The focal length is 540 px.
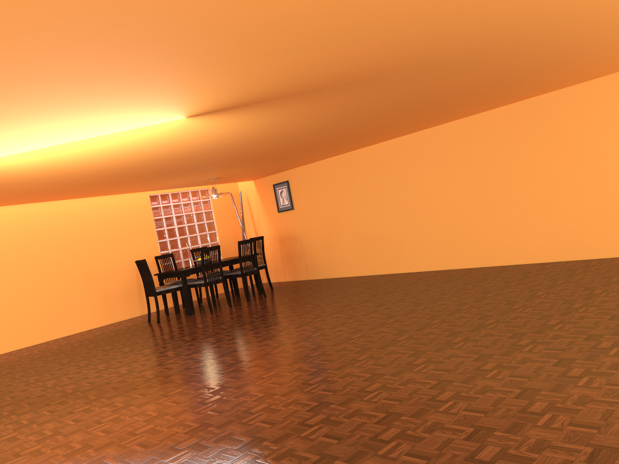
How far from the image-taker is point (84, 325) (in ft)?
23.4

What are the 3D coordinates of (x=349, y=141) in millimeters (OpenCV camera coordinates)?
(469, -1055, 6257)

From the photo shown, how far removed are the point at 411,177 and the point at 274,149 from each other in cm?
189

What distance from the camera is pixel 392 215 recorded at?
6.96 meters

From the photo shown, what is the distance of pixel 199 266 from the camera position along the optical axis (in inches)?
275

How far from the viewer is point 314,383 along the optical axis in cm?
297

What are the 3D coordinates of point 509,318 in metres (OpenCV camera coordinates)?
(1.34, 0.58, 3.59)

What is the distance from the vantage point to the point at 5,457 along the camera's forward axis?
2.71m

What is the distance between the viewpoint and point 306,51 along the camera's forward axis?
265 cm

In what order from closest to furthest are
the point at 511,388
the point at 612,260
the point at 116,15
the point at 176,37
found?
the point at 116,15
the point at 176,37
the point at 511,388
the point at 612,260

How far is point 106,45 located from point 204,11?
44cm

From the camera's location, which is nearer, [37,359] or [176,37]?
[176,37]

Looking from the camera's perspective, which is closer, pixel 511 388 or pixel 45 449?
pixel 511 388

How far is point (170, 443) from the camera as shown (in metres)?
2.47

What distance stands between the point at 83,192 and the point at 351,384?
15.5 ft

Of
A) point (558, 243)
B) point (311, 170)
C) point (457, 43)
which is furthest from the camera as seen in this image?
point (311, 170)

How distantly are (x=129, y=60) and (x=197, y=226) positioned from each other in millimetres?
6334

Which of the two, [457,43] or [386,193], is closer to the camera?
[457,43]

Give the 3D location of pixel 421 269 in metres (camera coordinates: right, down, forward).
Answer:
(1.42, 0.47, 6.77)

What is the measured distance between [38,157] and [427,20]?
296 cm

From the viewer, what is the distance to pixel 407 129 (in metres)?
6.15

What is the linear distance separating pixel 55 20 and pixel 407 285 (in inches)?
184

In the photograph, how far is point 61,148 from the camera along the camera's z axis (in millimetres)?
3773
